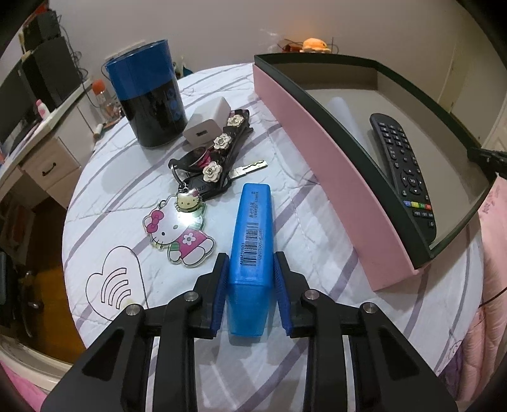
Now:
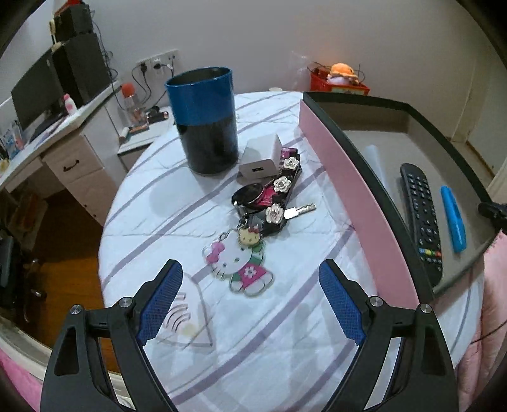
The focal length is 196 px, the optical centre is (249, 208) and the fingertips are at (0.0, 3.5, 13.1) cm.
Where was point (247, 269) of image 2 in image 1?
[186, 236]
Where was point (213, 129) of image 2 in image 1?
[152, 99]
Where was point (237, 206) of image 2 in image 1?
[174, 170]
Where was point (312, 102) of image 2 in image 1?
[264, 63]
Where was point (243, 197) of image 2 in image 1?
[185, 162]
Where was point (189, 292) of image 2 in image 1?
[129, 267]
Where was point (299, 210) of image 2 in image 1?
[247, 169]
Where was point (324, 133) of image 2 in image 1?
[277, 89]
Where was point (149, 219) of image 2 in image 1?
[100, 198]
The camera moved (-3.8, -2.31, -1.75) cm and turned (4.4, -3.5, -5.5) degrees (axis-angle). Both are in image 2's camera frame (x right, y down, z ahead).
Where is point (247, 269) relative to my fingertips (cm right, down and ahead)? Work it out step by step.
In image 1: (186, 236)
Lens distortion: small
Corrected for the turn = (186, 236) rotated by (-4.4, 3.5, 5.5) degrees = (195, 245)
Disparity in x = 195 - 247 = -52 px
Pixels from centre = 195 - 249 = -54 px
Depth = (focal length * move right - pixels from centre * move ahead) / disparity = (196 * (-3.8) - (-54) * (-1.75)) / (-52) = (-744.8 - 94.5) / (-52) = -839.3 / (-52) = 16.1 cm
Right of the camera: about -0.1 cm
Down from the camera: about 5.2 cm
Offset = (right, down, depth) - fingertips = (-0.1, 5.2, 16.1) - (0.0, 3.5, 13.1) = (-0.1, 1.7, 3.0) cm
Would the fingertips close on that exact spot? no
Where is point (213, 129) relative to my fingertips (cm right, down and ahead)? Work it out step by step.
In image 1: (152, 99)
Lens distortion: too large to triangulate
Estimated depth: about 17.6 cm
Right of the camera: about -3.5 cm
Down from the camera: about -7.7 cm
Offset = (right, down, depth) - fingertips = (-3.5, -7.7, 17.6) - (0.0, 3.5, 13.1) = (-3.5, -11.2, 4.5) cm
Would the fingertips close on that exact spot? no
